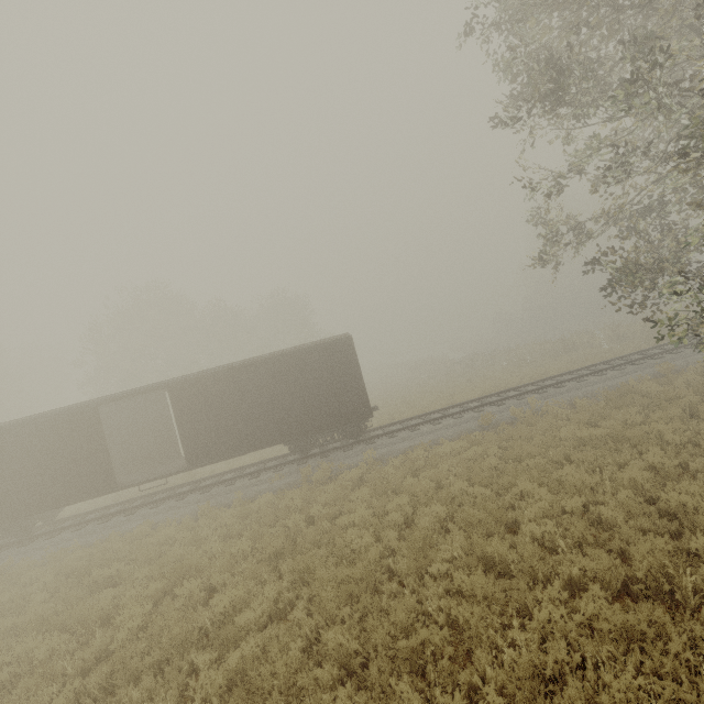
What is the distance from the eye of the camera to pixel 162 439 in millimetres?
17547

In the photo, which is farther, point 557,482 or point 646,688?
point 557,482

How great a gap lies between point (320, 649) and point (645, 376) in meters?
16.5

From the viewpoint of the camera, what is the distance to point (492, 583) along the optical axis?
565 cm

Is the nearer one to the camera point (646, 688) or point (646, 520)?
point (646, 688)

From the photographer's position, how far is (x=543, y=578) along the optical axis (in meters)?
5.79

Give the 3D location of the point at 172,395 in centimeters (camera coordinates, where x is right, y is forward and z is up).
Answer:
(-737, 1443, -178)

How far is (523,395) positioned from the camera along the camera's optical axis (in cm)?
1652

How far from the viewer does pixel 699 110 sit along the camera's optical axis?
7.40m

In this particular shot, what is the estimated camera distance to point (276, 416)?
14789 mm

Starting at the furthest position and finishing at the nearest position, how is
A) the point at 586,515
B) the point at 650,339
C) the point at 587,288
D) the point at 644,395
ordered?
the point at 587,288
the point at 650,339
the point at 644,395
the point at 586,515

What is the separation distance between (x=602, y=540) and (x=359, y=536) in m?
4.94

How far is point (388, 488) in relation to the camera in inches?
424

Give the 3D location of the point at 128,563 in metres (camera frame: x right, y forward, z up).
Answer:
(-6.82, 10.72, -6.45)

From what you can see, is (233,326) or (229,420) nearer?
(229,420)

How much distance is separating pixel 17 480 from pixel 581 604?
18.6 m

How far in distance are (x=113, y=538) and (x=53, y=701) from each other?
7.88 metres

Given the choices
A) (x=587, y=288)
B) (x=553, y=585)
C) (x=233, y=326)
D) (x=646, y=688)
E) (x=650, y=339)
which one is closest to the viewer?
(x=646, y=688)

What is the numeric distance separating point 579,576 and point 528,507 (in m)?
2.13

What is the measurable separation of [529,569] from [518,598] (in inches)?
33.5

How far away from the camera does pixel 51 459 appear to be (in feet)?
45.6

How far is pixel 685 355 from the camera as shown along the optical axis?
648 inches
